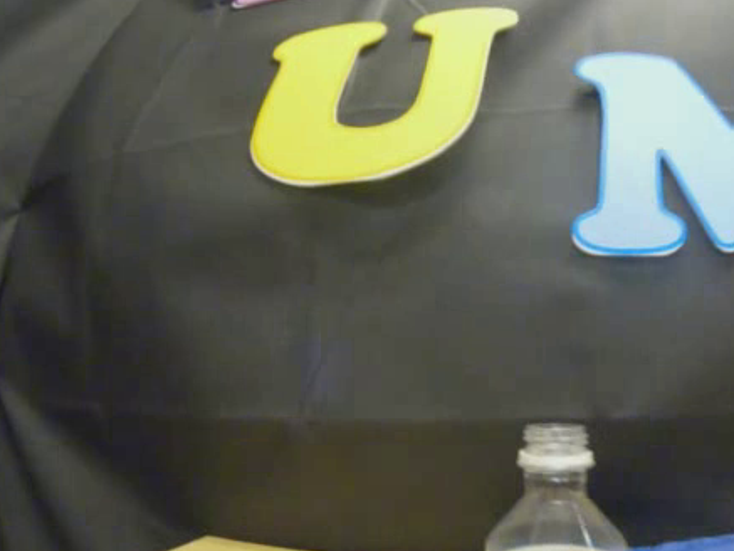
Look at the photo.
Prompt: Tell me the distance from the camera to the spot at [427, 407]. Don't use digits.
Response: fifty-four centimetres

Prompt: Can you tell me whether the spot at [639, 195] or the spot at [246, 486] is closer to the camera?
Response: the spot at [639, 195]

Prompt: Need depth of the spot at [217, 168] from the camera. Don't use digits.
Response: seventy-three centimetres

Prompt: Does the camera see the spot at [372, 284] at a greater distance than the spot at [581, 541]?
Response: yes

